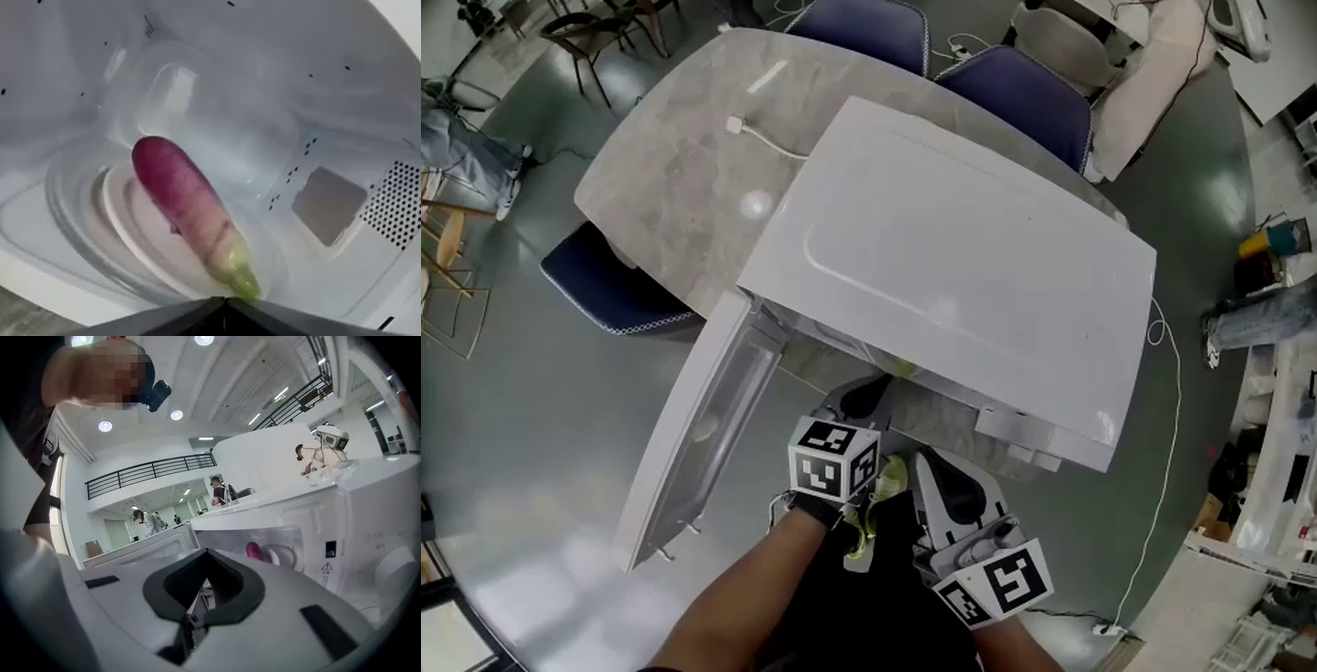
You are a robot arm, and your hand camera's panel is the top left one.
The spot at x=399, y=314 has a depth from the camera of 12 cm.
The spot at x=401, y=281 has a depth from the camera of 11 cm.
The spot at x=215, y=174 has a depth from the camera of 38 cm.
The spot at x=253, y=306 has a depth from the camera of 9 cm.
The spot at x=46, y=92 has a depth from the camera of 18 cm.
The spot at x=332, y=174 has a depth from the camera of 24 cm.
